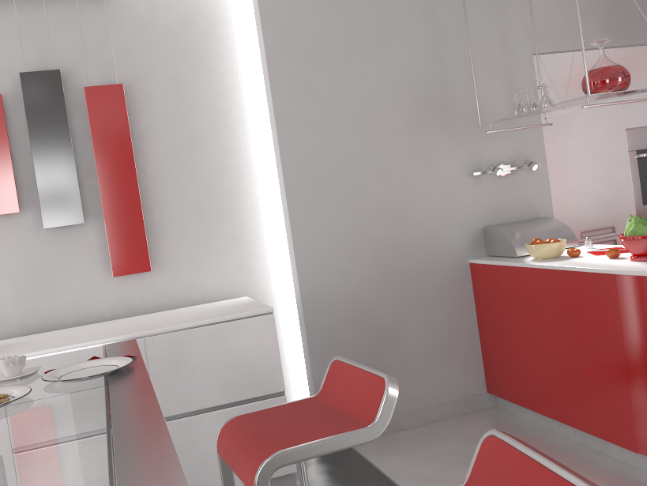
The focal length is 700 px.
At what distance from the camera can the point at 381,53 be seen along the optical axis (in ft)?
12.9

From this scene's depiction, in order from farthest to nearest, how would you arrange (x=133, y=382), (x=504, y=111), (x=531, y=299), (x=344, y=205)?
(x=504, y=111), (x=344, y=205), (x=531, y=299), (x=133, y=382)

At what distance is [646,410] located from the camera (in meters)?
2.93

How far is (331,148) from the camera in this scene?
3846mm

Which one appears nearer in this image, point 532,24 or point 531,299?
point 531,299

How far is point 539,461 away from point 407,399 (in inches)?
112

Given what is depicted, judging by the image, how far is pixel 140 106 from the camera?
3.73m

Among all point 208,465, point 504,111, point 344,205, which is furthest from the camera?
point 504,111

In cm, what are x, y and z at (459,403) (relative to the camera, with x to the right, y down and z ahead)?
(78, 93, 409)

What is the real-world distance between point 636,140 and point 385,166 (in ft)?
5.65

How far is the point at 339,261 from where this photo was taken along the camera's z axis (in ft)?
12.7

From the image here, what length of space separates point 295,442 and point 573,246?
2.69 metres

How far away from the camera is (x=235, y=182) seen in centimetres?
389

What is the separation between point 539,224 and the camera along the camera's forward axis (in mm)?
4049

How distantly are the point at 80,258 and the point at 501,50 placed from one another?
2.68m

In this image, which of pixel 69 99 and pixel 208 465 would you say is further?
pixel 69 99

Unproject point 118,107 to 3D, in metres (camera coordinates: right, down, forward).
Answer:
(-1.07, -0.71, 3.64)

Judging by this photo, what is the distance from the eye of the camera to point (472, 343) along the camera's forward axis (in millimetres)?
4131

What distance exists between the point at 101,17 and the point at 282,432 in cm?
268

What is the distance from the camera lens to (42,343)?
316 centimetres

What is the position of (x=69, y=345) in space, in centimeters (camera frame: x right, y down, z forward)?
(-109, 44, 299)

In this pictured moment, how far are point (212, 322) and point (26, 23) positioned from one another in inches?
72.8
